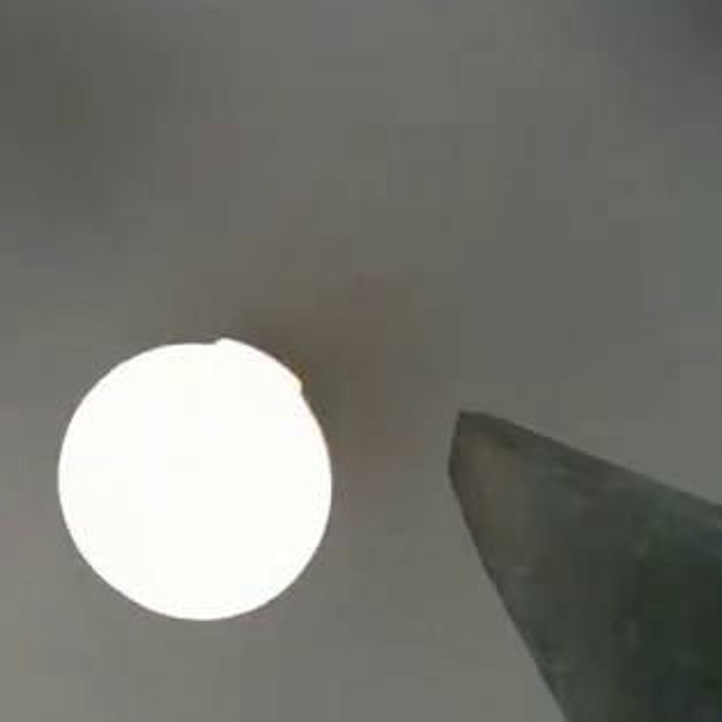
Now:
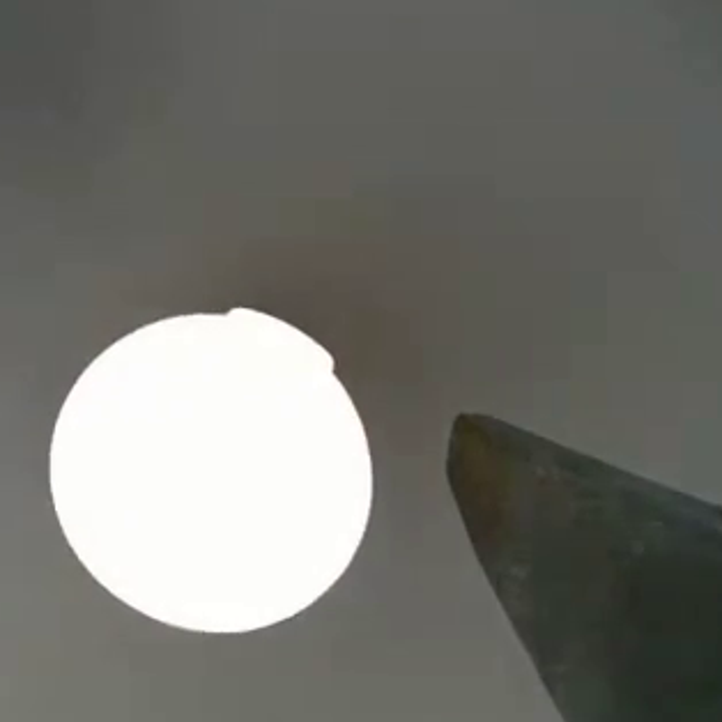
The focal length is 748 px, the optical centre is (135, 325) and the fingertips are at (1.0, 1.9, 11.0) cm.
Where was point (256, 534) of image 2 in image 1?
[223, 520]
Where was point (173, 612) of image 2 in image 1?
[161, 602]
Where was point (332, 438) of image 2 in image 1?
[295, 448]
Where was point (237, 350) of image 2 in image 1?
[221, 375]
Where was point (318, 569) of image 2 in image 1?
[286, 558]
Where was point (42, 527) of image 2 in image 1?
[48, 527]
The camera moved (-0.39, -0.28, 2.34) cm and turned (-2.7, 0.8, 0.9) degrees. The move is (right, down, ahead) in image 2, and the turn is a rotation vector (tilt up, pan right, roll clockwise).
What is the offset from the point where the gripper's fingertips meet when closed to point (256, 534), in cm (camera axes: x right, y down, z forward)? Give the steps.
Same point in image 1: (223, 520)
Lens distortion: small
With the camera's turn undone = (223, 520) rotated by (2.7, -0.8, -0.9) degrees = (214, 481)
Shift in y = 481 - 534 = -53 px
Pixels from centre = 481 - 325 = 156 px
Depth = (focal length * move down - pixels from centre * move ahead) / shift = (748 * (-0.28) - 156 * 2.34) / (-53) = (-209.44 - 365.04) / (-53) = -574.48 / (-53) = 10.8 cm
Right of the camera = (x - centre x) * depth / focal length = (256 - 135) * 10.8 / 748 = 1.7 cm
Down from the camera = (y - centre y) * depth / focal length = (534 - 325) * 10.8 / 748 = 3.0 cm
Offset = (right, down, depth) - fingertips = (1.7, 3.0, 10.8) - (1.0, 1.9, 11.0) = (0.7, 1.1, -0.2) cm
Would closing now pinch that exact spot? maybe
